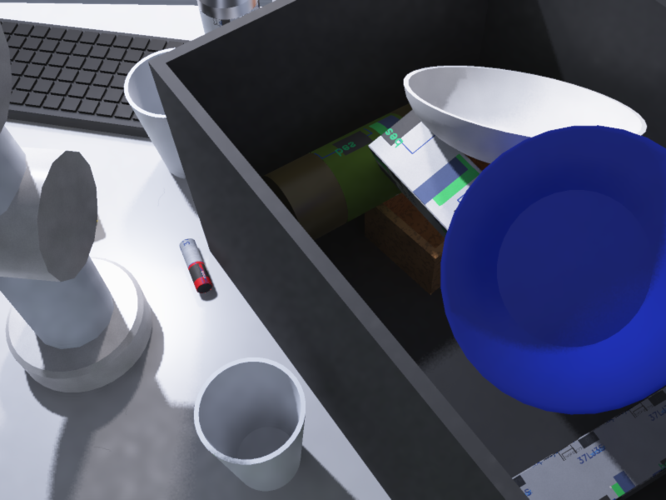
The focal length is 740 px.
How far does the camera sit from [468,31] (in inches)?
25.06

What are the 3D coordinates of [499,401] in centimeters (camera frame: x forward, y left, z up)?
(56.4, -12.6, -11.5)

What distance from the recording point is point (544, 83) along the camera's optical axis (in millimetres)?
552

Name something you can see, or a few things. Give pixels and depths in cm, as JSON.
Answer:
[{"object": "battery", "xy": [196, 266], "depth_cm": 62.7}, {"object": "bowl", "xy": [505, 107], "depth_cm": 55.2}, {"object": "cup", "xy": [253, 421], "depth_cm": 54.7}, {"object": "plate", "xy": [564, 270], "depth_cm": 42.1}]

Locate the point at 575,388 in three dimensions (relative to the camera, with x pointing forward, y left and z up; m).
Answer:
(0.417, -0.136, -0.078)

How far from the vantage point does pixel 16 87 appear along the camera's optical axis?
0.75 meters

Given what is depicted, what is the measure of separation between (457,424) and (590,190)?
0.547ft

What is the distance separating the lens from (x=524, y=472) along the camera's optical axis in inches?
19.57

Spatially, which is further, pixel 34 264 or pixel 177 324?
pixel 177 324

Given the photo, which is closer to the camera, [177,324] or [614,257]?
[614,257]

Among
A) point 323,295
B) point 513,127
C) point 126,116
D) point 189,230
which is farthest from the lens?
point 126,116

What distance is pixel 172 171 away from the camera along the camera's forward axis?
69.4 cm

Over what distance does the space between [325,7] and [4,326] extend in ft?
1.22

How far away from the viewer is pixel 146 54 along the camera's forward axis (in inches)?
30.25

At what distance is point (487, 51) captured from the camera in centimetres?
66.0

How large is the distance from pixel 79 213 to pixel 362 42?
9.65 inches

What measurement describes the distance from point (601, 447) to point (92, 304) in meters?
0.37

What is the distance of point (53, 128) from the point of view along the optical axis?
740 mm
